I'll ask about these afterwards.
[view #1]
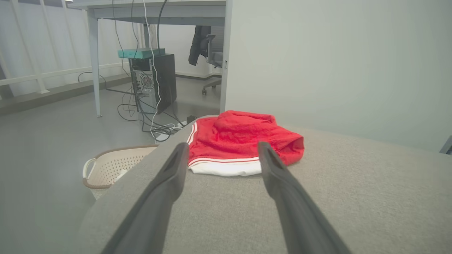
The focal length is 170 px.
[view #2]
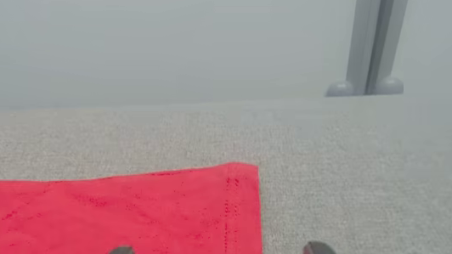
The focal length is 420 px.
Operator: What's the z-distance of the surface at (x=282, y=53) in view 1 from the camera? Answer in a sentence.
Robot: The camera is separated from the surface at (x=282, y=53) in view 1 by 28.5 inches.
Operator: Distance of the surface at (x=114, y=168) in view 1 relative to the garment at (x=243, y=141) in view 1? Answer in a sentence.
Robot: The garment at (x=243, y=141) in view 1 and the surface at (x=114, y=168) in view 1 are 26.2 inches apart.
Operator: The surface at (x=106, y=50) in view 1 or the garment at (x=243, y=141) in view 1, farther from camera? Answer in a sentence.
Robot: Measured from the camera, the farther of the surface at (x=106, y=50) in view 1 and the garment at (x=243, y=141) in view 1 is the surface at (x=106, y=50) in view 1.
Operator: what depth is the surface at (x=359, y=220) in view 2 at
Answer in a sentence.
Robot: The camera is separated from the surface at (x=359, y=220) in view 2 by 8.2 inches.
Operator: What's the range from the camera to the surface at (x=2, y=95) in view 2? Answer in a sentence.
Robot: The distance between the lens and the surface at (x=2, y=95) in view 2 is 26.1 inches.
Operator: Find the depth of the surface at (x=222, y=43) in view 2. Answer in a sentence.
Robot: In camera coordinates, the surface at (x=222, y=43) in view 2 has a depth of 24.0 inches.
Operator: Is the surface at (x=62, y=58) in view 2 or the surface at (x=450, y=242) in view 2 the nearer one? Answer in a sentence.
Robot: Between the surface at (x=62, y=58) in view 2 and the surface at (x=450, y=242) in view 2, the lens is nearest to the surface at (x=450, y=242) in view 2.
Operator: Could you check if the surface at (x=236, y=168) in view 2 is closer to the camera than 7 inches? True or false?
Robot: False.
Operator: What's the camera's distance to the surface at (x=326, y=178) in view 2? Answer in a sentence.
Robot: In camera coordinates, the surface at (x=326, y=178) in view 2 has a depth of 9.5 inches.
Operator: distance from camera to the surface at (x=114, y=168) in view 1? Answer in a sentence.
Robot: The z-distance from the camera to the surface at (x=114, y=168) in view 1 is 29.4 inches.
